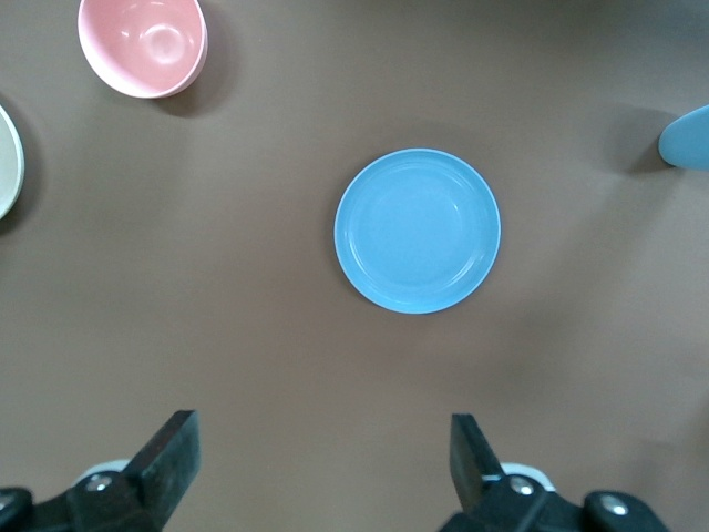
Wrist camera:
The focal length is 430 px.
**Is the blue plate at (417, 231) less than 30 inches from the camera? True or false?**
true

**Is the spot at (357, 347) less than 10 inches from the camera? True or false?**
false

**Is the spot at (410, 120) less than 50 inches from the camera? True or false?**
true

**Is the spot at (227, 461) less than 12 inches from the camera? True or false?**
false

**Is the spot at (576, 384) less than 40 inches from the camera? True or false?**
true

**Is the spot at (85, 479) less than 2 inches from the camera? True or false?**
false

